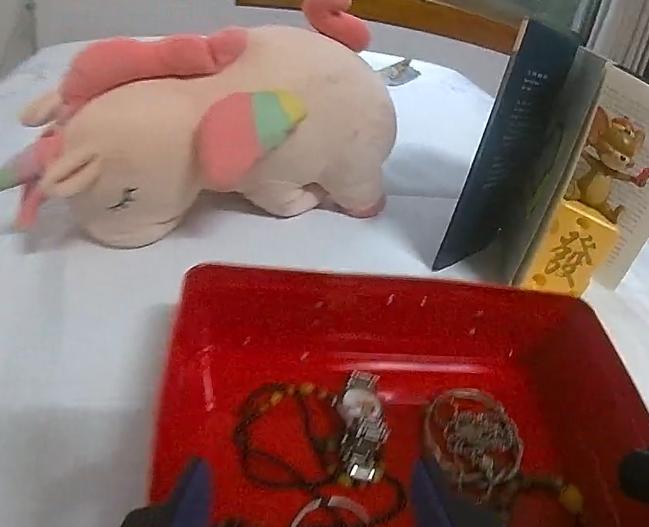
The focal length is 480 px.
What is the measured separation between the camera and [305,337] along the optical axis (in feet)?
0.92

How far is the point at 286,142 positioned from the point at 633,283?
0.40 m

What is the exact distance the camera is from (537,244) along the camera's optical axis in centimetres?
33.1

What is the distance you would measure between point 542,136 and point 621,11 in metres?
1.91

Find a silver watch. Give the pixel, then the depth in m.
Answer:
(361, 426), 0.234 m

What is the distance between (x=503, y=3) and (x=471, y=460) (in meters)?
2.07

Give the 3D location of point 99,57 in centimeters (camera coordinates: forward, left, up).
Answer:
(26.0, 13.9, 13.9)

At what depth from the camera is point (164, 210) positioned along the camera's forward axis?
32.7 cm

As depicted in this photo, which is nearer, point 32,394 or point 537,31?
point 32,394

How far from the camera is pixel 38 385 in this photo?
236 millimetres

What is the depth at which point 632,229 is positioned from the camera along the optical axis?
0.39 m

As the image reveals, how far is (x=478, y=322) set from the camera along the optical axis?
28.6 centimetres

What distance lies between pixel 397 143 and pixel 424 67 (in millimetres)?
560

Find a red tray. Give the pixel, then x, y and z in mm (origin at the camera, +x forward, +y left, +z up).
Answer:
(390,293), at (266, -37, -16)

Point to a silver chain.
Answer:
[473,438]

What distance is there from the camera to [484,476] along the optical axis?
233 mm

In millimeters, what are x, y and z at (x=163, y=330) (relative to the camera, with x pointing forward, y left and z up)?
(286, 102, -40)

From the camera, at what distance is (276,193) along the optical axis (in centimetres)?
37.7

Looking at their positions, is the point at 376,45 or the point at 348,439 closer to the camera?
the point at 348,439

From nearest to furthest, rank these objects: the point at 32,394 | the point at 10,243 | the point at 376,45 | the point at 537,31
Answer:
1. the point at 32,394
2. the point at 537,31
3. the point at 10,243
4. the point at 376,45

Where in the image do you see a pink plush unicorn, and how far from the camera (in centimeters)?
[201,139], 29.1 centimeters
